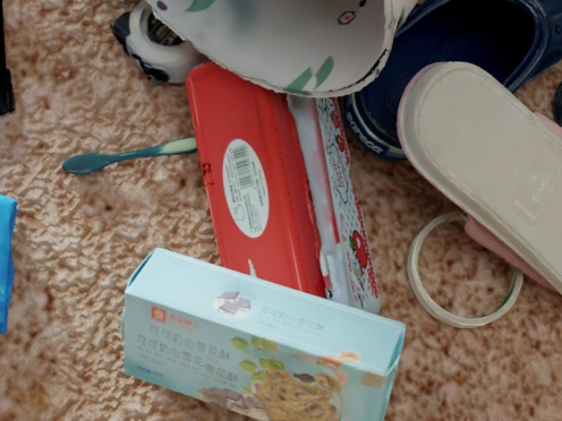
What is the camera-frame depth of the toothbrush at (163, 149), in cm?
75.0
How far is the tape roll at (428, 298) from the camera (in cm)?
76.3
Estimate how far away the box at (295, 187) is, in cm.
73.0
